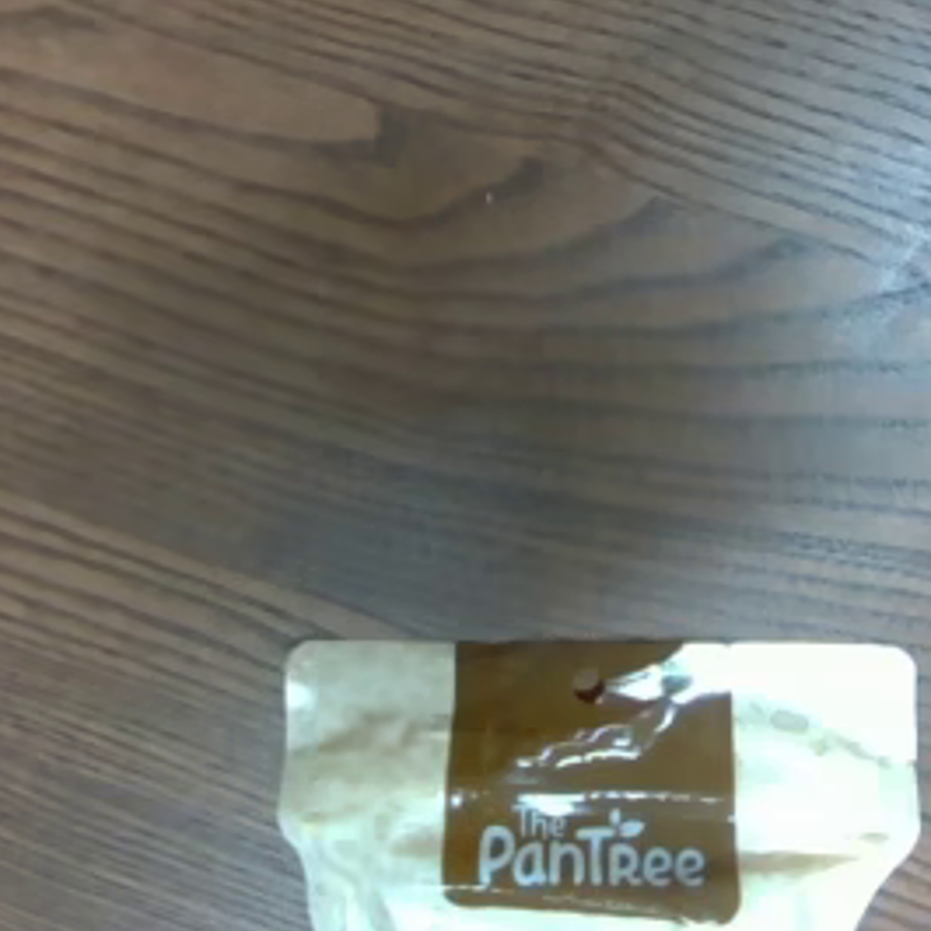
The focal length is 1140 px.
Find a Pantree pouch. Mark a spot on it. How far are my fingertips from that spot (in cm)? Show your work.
Where the fingertips would meet: pixel (537, 811), depth ≈ 9.5 cm
Pantree pouch: pixel (600, 820), depth ≈ 27.2 cm
Forward = object depth − fingertip depth = 27.2 − 9.5 = 17.7 cm
Right of the fingertips ≈ 1.3 cm
Down from the fingertips ≈ 6.5 cm
Distance = √(forward² + right² + down²) = √(17.7² + 1.3² + 6.5²) = 18.9 cm
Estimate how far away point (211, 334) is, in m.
0.282
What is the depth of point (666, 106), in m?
0.261
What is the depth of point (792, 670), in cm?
28.0
